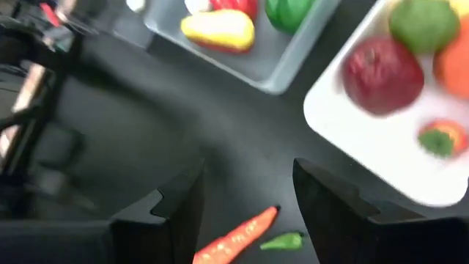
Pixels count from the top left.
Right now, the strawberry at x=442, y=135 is twenty-one centimetres from the gripper tips.
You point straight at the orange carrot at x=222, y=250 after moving three centimetres to the left and twenty centimetres down.
